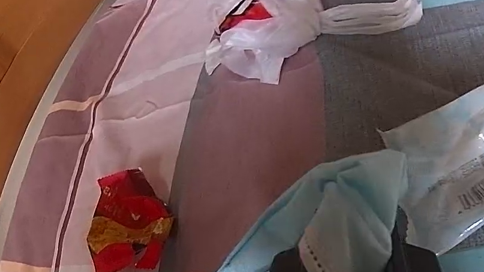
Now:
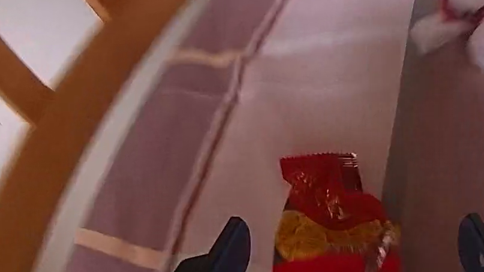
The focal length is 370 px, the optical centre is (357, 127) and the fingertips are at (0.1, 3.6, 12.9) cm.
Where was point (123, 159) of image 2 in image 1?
[22, 201]
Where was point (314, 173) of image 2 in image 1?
[115, 186]
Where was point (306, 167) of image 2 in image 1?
[109, 182]
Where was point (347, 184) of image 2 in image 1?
[140, 192]
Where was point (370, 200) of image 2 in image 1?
[155, 202]
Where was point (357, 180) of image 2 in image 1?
[149, 188]
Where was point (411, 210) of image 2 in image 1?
[186, 207]
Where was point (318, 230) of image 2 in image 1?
[121, 230]
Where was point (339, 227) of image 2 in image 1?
[137, 226]
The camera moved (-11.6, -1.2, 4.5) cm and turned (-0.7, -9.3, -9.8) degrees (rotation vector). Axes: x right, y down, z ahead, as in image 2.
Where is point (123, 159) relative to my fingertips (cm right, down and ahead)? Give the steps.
Match in image 1: (22, 201)
Lens distortion: large, but it has little effect on this depth
Without the rotation = (22, 201) rotated by (0.7, 9.3, 9.8) degrees = (112, 141)
Disparity in y = 141 − 159 = -18 px
Pixels from centre = 141 − 127 = 14 px
Depth = (focal length × move down − pixels from centre × move ahead) / disparity = (370 × (-1.2) − 14 × 4.5) / (-18) = (-444 − 63) / (-18) = -507 / (-18) = 28.2 cm
Right of the camera ≈ -20.9 cm
Down from the camera ≈ 2.9 cm
Offset = (right, down, depth) − fingertips = (-20.9, 2.9, 28.2) − (0.1, 3.6, 12.9) = (-21.0, -0.7, 15.3) cm
Between the fingers? no
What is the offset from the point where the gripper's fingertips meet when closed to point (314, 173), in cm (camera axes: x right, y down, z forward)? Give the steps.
Match in image 1: (115, 186)
Lens distortion: too large to triangulate
Depth by eye ≈ 19.9 cm
Right of the camera = (x − centre x) × depth / focal length = (314 − 357) × 19.9 / 370 = -2.3 cm
Down from the camera = (y − centre y) × depth / focal length = (173 − 127) × 19.9 / 370 = 2.5 cm
Offset = (right, down, depth) − fingertips = (-2.3, 2.5, 19.9) − (0.1, 3.6, 12.9) = (-2.4, -1.1, 7.0) cm
Between the fingers? no
